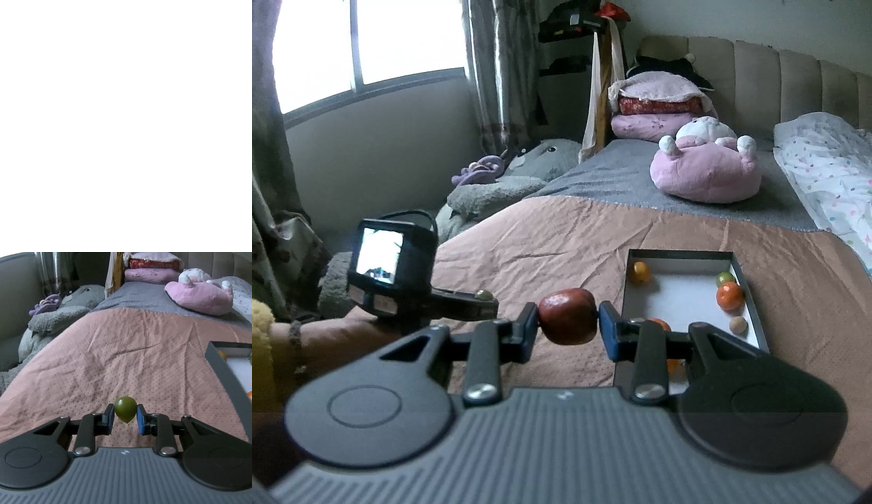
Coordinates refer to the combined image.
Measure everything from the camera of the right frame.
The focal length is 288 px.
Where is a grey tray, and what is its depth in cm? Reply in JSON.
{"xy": [752, 306], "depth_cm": 31.8}
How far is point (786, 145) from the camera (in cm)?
104.0
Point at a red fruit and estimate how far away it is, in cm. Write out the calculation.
Location: (568, 315)
Edge pixels: (565, 289), (571, 345)
Size in the image = sqrt((571 - 565)^2 + (345 - 289)^2) = 56 px
Real size ≈ 2.8 cm
Depth = focal length * real size / size in the image = 288 * 2.8 / 56 = 14.4 cm
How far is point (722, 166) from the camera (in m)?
0.607
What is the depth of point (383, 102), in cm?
105.2
